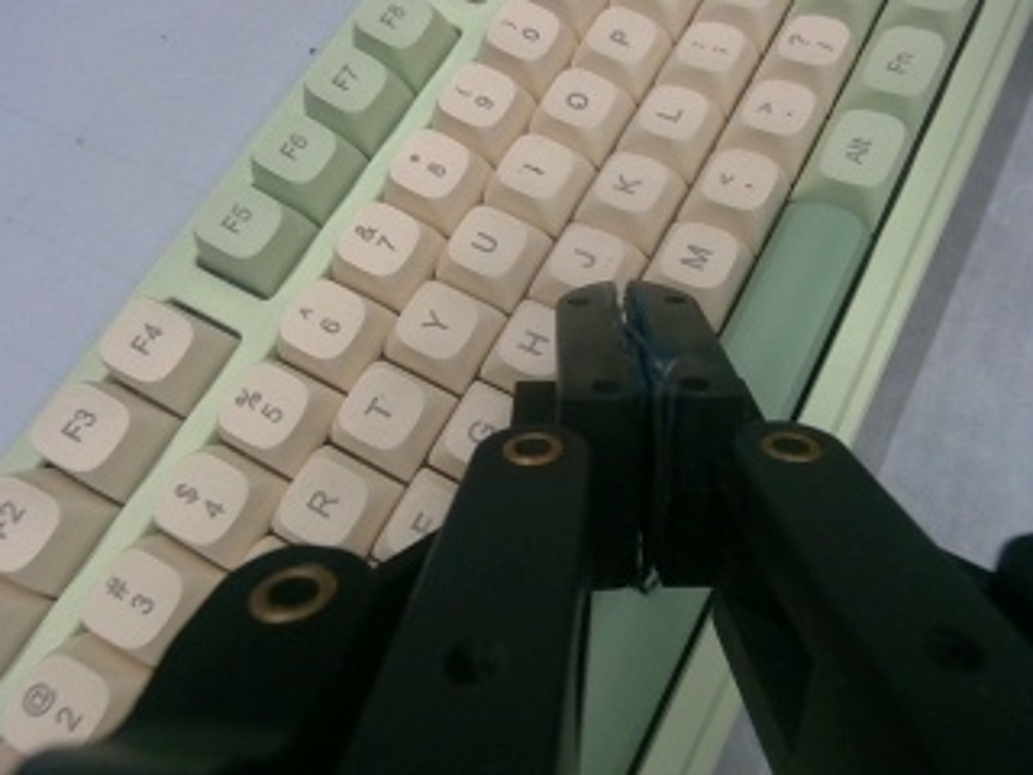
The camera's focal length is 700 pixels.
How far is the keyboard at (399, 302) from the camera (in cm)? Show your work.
Physical size: about 21.7 cm
Endpoints: (7, 459), (1011, 58)
Apparent size = sqrt((1011 - 7)^2 + (459 - 58)^2) = 1081 px
Distance from the camera = focal length * physical size / apparent size = 700 * 21.7 / 1081 = 14.1 cm
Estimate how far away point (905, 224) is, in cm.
13.9
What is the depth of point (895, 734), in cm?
4.9
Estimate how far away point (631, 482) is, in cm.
8.5
